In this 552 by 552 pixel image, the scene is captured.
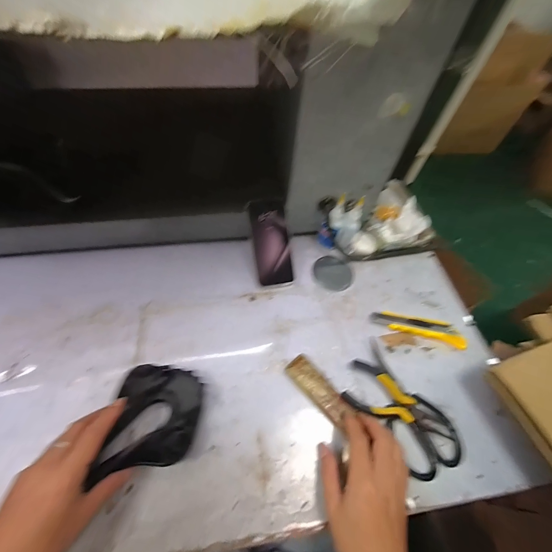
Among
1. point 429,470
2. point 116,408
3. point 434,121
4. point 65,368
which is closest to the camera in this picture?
point 116,408

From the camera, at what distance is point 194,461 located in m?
0.371

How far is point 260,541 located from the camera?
1.105 feet

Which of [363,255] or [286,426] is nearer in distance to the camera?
[286,426]

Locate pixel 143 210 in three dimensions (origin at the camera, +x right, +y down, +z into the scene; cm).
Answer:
(-30.2, -15.0, 59.8)

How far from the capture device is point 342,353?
1.512 ft

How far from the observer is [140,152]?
1.954ft

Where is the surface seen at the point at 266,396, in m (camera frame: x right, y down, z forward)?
(-0.015, 0.182, 0.418)

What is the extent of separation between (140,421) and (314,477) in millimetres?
253

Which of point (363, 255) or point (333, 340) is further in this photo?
point (363, 255)

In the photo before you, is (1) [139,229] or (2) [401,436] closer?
(2) [401,436]

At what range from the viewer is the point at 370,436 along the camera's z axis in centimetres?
35.4

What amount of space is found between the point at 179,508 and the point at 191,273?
13.63 inches

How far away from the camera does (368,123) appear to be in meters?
0.394

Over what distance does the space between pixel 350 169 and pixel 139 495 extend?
565 mm

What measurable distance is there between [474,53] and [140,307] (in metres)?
0.728

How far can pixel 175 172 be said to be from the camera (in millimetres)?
667

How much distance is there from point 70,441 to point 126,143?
0.554 m

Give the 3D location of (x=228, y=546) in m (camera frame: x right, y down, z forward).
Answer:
(-0.058, 0.320, 0.331)

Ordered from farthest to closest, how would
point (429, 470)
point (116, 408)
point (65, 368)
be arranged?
point (65, 368), point (429, 470), point (116, 408)

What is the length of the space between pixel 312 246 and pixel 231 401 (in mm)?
337

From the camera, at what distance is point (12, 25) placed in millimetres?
195

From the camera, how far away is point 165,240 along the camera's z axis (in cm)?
51.5
